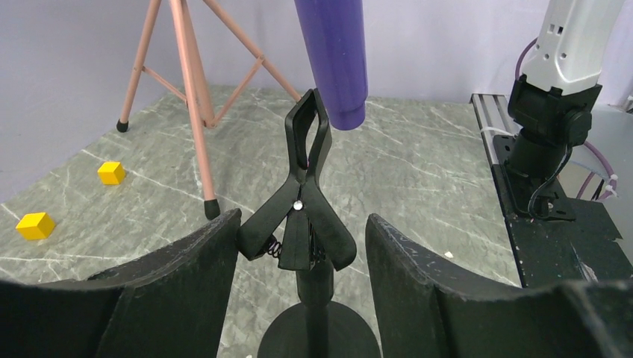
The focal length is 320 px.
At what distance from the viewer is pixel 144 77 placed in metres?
0.714

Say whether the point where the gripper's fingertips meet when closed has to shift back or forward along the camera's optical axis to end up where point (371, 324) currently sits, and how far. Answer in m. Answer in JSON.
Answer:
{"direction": "forward", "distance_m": 0.165}

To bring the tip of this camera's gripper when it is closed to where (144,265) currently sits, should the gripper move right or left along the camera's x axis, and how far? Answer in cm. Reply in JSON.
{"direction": "left", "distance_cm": 3.9}

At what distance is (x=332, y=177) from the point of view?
19.68 inches

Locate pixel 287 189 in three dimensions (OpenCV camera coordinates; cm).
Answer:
(-1.2, 0.4, 13.6)

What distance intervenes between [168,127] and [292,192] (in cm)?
59.6

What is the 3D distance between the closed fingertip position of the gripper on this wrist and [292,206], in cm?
1.5

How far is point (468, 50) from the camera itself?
658mm

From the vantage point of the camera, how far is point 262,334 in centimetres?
31.1

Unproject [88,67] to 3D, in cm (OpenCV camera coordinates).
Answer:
(-42.0, -21.0, 58.9)

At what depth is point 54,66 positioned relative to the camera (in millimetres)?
532

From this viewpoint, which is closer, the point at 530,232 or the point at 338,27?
the point at 338,27

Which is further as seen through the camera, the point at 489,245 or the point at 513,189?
the point at 513,189

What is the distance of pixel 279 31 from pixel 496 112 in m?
0.497

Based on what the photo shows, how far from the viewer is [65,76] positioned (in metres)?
0.549

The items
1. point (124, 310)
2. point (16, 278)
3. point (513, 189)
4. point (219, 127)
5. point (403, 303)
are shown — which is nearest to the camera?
point (124, 310)

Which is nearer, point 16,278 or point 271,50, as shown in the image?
point 16,278

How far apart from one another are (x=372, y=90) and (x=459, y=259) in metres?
0.493

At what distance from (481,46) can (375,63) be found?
0.701 ft

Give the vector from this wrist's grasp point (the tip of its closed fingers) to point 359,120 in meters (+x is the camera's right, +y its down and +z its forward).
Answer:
(0.035, -0.058, 0.065)

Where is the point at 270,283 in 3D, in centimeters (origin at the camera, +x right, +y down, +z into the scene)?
(-5.0, 11.2, 35.5)

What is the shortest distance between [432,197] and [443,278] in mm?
402

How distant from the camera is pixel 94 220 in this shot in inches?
17.39

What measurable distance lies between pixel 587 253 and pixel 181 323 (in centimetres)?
44.8

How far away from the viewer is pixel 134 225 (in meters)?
0.431

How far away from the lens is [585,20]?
32.2cm

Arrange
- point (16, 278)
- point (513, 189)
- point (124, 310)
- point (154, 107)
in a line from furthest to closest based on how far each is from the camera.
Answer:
point (154, 107) → point (513, 189) → point (16, 278) → point (124, 310)
